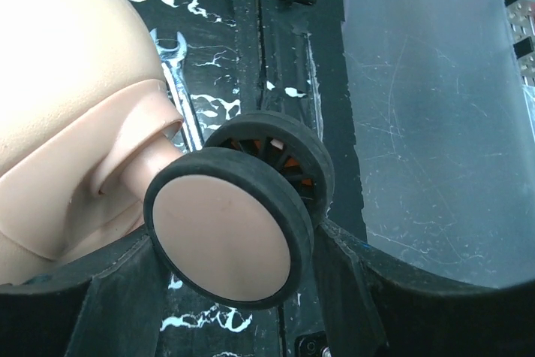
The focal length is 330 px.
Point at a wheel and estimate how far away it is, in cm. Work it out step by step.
Position in the image: (226, 217)
Opposite edges: (149, 186), (306, 265)
Apparent size = √((306 - 149)² + (265 - 186)²) = 176 px
Real size ≈ 5.4 cm
Distance = focal length · real size / apparent size = 330 · 5.4 / 176 = 10.1 cm
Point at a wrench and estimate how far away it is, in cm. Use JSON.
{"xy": [171, 55], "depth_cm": 34.7}
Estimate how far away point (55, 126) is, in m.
0.105
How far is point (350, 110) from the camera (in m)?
0.421
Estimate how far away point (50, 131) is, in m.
0.104
